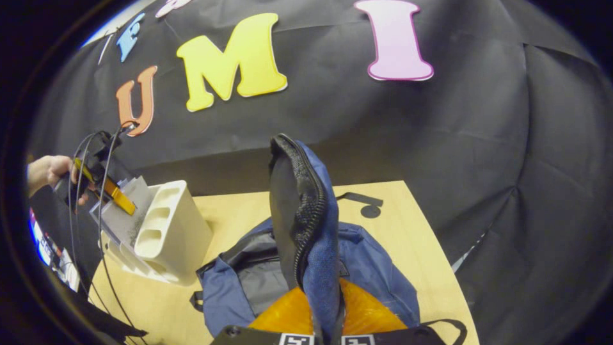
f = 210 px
(1) camera to pixel (318, 264) longer than camera to pixel (417, 280)?
Solution: No.
(2) Could you tell me how far apart pixel (297, 330) and pixel (256, 132) really are? Report lengths in cm. Number only.
Solution: 62.5
(3) Can you estimate how far pixel (318, 264) is from pixel (488, 155)? Report lengths in cm. Number only.
Solution: 75.9
(4) Depth estimate for pixel (297, 330), please. Report lengths in cm. Number only.
Solution: 6.8
(5) Say the depth of pixel (254, 75). Report lengths in cm. Number only.
Solution: 55.0
(6) Between pixel (417, 280) and pixel (254, 75), how far is it? Report lengths in cm. Number only.
Solution: 71.3
(7) what depth is pixel (256, 132) at
Report lengths in cm. Number only.
Solution: 63.2
